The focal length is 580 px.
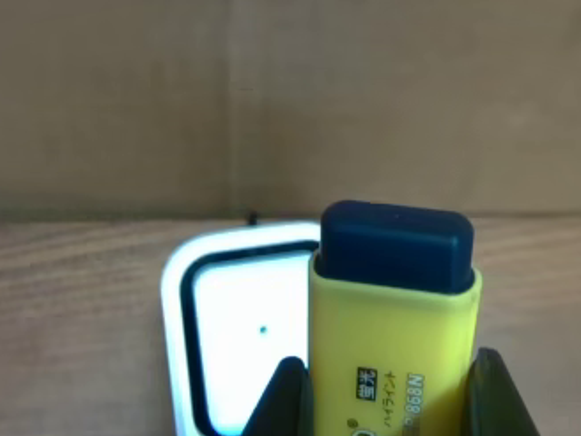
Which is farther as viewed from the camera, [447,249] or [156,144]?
[156,144]

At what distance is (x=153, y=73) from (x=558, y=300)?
285mm

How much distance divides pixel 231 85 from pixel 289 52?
3.6 centimetres

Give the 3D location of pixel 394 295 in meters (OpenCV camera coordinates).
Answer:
(0.015, 0.011, 0.081)

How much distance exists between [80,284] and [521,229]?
0.927 feet

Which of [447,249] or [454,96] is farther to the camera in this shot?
[454,96]

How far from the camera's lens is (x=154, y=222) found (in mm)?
374

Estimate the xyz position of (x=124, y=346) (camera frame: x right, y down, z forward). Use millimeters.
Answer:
(-90, 71, 340)

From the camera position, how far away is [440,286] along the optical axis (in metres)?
0.079

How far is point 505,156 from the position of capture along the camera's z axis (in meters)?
0.317

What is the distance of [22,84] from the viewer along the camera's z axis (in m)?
0.269

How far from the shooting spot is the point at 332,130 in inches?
11.61

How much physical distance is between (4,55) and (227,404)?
174 mm

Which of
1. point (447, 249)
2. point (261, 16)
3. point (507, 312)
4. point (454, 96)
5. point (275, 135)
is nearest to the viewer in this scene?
point (447, 249)

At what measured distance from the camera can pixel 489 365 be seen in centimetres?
8.4

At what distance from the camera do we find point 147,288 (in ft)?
1.163

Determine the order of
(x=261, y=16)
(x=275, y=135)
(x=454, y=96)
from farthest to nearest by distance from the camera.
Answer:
(x=275, y=135), (x=454, y=96), (x=261, y=16)

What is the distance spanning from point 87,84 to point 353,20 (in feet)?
0.405

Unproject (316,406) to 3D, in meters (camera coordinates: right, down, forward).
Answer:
(0.004, 0.029, 0.090)

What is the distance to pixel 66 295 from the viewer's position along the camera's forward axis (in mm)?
350

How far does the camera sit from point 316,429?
9.1 centimetres

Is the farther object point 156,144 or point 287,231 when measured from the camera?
point 156,144
